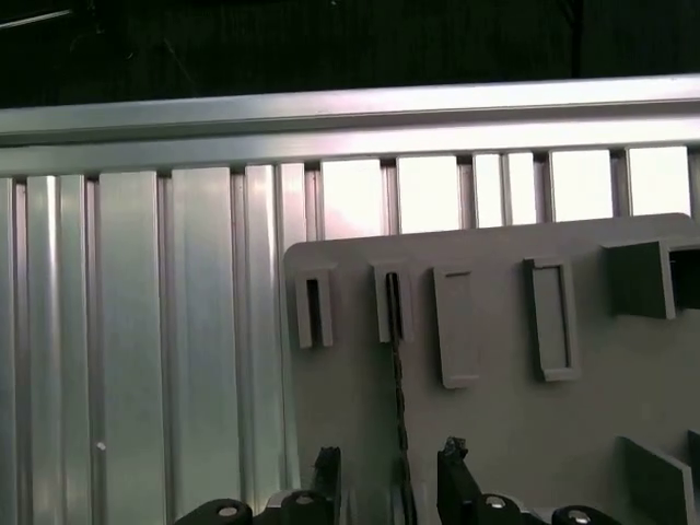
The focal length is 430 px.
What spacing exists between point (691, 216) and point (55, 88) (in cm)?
126.4

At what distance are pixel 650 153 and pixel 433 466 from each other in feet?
0.643

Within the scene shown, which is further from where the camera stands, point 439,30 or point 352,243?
point 439,30

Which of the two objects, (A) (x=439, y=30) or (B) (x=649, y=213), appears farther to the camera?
(A) (x=439, y=30)

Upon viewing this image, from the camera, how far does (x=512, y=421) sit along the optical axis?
21.5cm

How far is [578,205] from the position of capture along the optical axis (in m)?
0.223

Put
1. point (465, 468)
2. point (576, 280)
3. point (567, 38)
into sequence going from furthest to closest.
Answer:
point (567, 38) → point (576, 280) → point (465, 468)

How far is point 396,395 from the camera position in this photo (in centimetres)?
20.6

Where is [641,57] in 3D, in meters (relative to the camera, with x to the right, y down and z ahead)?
(0.693, -0.498, 1.017)

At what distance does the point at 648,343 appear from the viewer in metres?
0.215

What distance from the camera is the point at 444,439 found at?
215mm

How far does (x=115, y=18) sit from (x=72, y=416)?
1127mm

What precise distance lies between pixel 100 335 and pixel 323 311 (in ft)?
0.406

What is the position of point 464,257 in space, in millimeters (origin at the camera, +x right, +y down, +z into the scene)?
(57, -5, 215)

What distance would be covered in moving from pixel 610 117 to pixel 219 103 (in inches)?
8.07

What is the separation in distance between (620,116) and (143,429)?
11.73 inches

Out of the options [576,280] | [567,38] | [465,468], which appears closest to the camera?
[465,468]

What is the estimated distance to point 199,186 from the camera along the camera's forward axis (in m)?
0.227

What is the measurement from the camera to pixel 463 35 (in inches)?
39.84

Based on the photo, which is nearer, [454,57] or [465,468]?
[465,468]

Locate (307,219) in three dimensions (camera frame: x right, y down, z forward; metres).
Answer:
(-0.022, -0.025, 0.227)

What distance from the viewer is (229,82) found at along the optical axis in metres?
1.019

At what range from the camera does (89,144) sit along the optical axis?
0.227m
